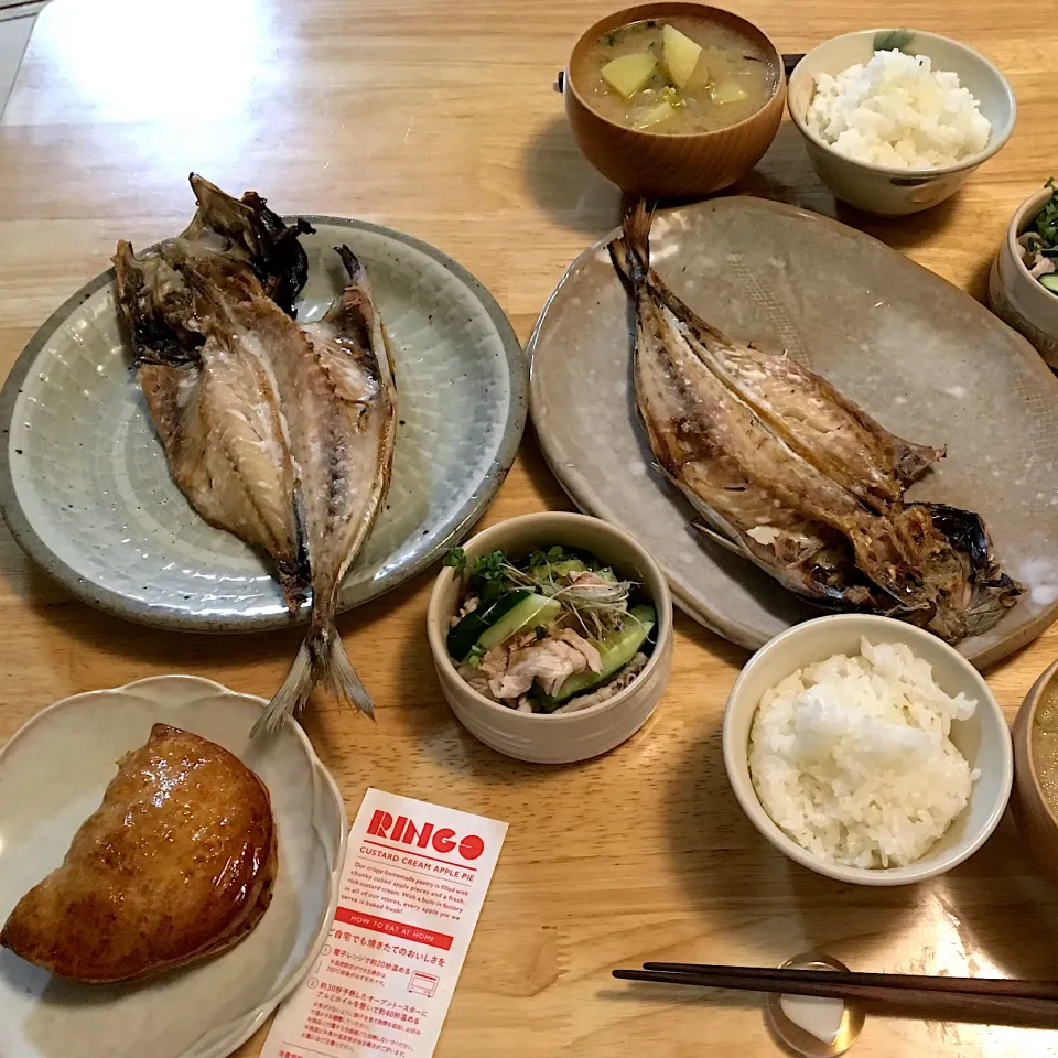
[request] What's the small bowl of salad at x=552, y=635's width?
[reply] 105 mm
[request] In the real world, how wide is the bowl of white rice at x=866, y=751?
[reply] 114 mm
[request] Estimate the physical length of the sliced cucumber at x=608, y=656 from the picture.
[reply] 62 mm
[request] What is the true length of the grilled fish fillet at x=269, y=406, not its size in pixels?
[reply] 273 mm
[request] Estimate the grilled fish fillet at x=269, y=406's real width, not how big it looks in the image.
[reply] 118 mm
